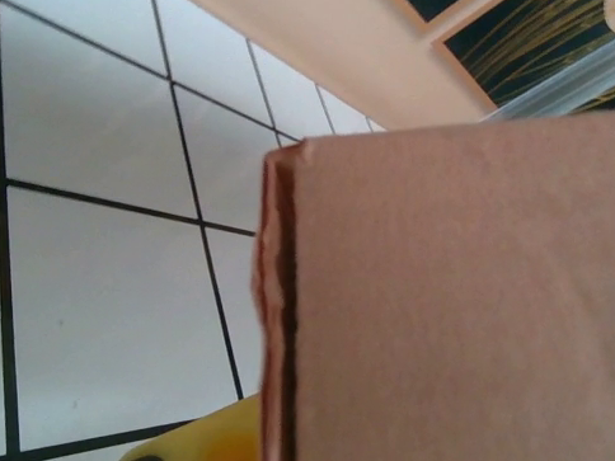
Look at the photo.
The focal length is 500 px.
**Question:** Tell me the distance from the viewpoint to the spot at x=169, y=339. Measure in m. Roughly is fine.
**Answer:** 0.22 m

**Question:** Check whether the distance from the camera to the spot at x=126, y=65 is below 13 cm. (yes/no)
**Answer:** no

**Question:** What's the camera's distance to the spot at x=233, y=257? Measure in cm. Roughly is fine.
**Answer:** 28 cm

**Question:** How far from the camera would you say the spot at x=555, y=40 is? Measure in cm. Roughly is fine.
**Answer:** 61 cm

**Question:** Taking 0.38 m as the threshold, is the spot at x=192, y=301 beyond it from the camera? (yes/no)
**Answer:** no

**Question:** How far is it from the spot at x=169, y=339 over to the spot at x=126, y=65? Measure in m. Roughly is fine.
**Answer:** 0.16 m

